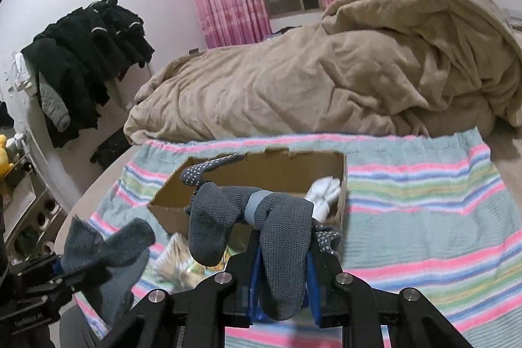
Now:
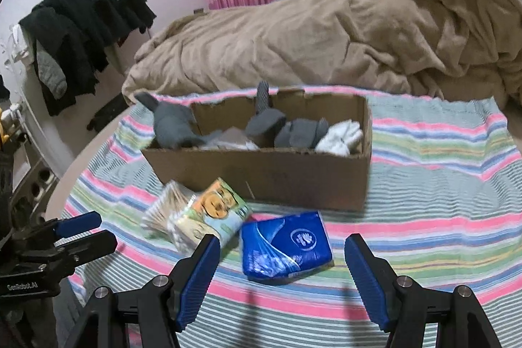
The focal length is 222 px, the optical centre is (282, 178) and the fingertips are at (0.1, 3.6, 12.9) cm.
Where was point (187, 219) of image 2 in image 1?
[190, 272]
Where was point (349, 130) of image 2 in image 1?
[330, 188]
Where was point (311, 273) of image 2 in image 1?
[299, 314]
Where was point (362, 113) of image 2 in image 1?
[341, 169]
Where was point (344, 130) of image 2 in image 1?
[325, 187]
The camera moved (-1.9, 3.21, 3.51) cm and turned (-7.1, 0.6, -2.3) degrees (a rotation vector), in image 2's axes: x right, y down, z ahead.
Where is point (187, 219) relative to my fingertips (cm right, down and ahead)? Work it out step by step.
In image 1: (190, 272)
Lens distortion: too large to triangulate
Depth by eye: about 17.2 cm
Right of the camera: about -7.9 cm
Down from the camera: about 3.5 cm
From the fingertips = (right, down, depth) - fingertips = (-7.9, 3.5, 17.2) - (0.1, 3.6, 12.9) = (-8.0, -0.1, 4.3) cm
If I closed now, would that point be between the fingertips? no
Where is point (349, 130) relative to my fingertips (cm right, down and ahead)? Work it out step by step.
In image 1: (330, 188)
Lens distortion: too large to triangulate
Depth by eye: about 22.9 cm
Right of the camera: about 7.2 cm
Down from the camera: about -5.1 cm
From the fingertips = (right, down, depth) - fingertips = (7.2, -5.1, 22.9) - (0.1, 3.6, 12.9) = (7.1, -8.7, 10.0) cm
If I closed now, would that point be between the fingertips? no
